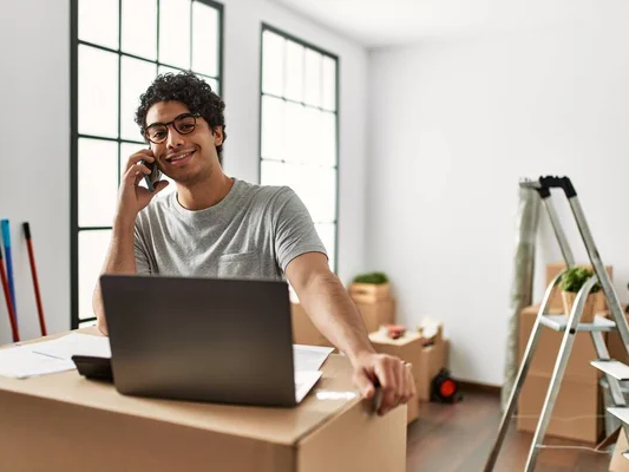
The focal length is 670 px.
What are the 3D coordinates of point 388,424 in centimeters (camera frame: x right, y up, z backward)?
(11, -29, -101)

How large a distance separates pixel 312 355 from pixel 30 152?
192 cm

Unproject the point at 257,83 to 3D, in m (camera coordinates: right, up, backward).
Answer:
(-0.34, 0.91, -3.95)

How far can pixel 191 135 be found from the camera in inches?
64.5

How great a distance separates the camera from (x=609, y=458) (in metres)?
3.60

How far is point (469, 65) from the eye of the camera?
4.79m

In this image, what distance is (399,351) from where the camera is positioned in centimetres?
406

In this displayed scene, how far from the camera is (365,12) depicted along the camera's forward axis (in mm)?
4207

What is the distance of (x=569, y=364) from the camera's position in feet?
12.6

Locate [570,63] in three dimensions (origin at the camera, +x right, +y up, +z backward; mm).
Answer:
(1696, 1145, -4416)

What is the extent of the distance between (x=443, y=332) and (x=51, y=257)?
304 centimetres

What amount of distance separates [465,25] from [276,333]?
4.09m

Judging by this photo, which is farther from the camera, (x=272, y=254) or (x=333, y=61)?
(x=333, y=61)

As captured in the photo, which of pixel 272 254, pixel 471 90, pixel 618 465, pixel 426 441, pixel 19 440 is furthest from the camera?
pixel 471 90

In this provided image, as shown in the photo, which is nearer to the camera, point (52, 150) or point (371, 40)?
point (52, 150)

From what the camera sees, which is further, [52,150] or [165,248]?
[52,150]

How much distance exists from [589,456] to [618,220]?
1519mm

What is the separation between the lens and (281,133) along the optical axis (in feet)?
14.1

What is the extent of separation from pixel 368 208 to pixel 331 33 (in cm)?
137

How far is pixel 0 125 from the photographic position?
2524mm

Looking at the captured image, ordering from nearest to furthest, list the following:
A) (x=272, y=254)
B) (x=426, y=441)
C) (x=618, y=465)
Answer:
1. (x=272, y=254)
2. (x=618, y=465)
3. (x=426, y=441)

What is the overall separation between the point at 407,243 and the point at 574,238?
3.99ft

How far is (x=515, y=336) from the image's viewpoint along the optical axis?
4302 mm
